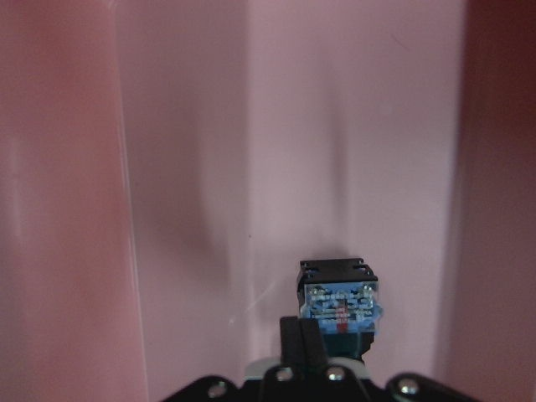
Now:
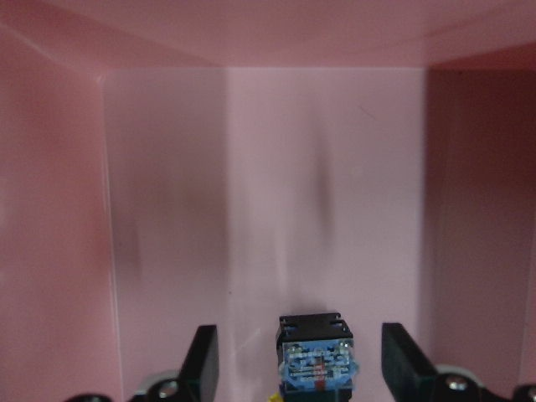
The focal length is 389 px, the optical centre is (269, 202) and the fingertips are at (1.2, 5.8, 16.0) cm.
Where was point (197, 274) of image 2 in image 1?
[216, 218]
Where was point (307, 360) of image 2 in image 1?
[330, 302]
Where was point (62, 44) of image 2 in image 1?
out of view
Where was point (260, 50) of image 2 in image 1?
out of view
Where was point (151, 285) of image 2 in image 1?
[169, 226]
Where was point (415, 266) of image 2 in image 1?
[444, 212]
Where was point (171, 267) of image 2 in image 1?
[190, 210]
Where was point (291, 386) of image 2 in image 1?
[312, 328]
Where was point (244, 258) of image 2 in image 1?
[264, 202]
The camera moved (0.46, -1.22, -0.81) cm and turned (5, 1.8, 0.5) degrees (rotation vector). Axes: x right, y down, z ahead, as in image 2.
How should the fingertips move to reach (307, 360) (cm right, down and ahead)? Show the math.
In image 1: (330, 302)
Lens distortion: small
Corrected for the turn = (330, 302) rotated by (-5, -1.8, -0.5) degrees = (320, 338)
Disparity in y = 338 - 360 = -22 px
Pixels from centre = 338 - 202 = 136 px
Depth = (focal length · move down - pixels from centre · move ahead) / disparity = (389 · (-1.22) - 136 · (-0.81)) / (-22) = (-474.58 - (-110.16)) / (-22) = -364.42 / (-22) = 16.6 cm
Right of the camera = (x - centre x) · depth / focal length = (307 - 269) · 16.6 / 389 = 1.6 cm
Down from the camera = (y - centre y) · depth / focal length = (360 - 202) · 16.6 / 389 = 6.7 cm
From the fingertips = (right, down, depth) - fingertips = (1.6, 6.7, 16.6) - (1.2, 5.8, 16.0) = (0.4, 0.9, 0.6) cm
Would the fingertips close on that exact spot? maybe
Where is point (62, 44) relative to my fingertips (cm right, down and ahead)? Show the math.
In image 1: out of view, so can't triangulate
Estimated depth ≈ 14.3 cm
Right of the camera = (x - centre x) · depth / focal length = (62 - 269) · 14.3 / 389 = -7.6 cm
Down from the camera = (y - centre y) · depth / focal length = (44 - 202) · 14.3 / 389 = -5.8 cm
From the fingertips = (right, down, depth) - fingertips = (-7.6, -5.8, 14.3) - (1.2, 5.8, 16.0) = (-8.8, -11.6, -1.7) cm
Would the fingertips close on that exact spot? no
